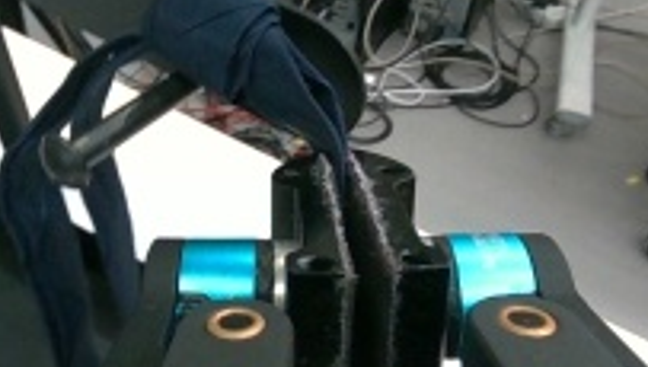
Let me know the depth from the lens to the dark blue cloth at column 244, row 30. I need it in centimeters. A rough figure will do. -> 9 cm
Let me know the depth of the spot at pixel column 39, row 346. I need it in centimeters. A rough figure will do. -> 27 cm
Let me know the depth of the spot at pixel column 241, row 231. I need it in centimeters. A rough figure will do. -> 33 cm
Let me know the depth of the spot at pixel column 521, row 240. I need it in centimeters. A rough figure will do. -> 9 cm
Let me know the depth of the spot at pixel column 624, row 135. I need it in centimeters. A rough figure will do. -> 160 cm
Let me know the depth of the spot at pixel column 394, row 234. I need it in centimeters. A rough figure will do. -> 9 cm
